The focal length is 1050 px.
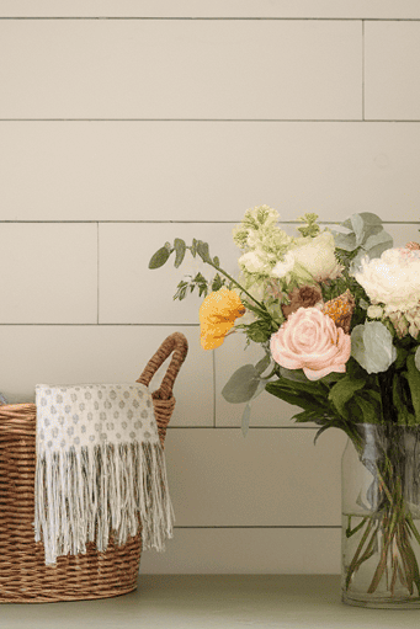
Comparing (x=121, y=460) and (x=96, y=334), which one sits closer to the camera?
(x=121, y=460)

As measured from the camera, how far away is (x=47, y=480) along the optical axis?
4.46 feet

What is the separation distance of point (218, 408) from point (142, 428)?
0.34 metres

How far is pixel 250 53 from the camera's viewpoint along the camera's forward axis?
1821 millimetres

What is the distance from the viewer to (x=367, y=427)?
143 cm

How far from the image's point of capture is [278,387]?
1.45 metres

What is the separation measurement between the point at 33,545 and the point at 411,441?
0.54 metres

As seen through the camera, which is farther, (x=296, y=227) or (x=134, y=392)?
(x=296, y=227)

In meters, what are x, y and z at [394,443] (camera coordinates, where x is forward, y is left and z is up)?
(1.42, -0.25, -0.18)

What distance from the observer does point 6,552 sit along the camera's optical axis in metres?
1.41

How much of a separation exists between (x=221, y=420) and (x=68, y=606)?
46 cm

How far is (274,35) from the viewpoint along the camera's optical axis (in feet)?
5.99

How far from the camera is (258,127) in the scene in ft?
5.94

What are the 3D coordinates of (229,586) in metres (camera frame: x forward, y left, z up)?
(1.61, -0.03, -0.42)

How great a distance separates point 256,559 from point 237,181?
0.64 metres

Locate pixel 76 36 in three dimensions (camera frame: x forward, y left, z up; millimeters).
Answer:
(1804, 224, 460)

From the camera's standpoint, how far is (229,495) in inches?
69.0

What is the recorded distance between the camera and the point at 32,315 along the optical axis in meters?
1.76

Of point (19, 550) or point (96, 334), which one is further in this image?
point (96, 334)

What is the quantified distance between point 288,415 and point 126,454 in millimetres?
443

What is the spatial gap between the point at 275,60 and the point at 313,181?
21 centimetres
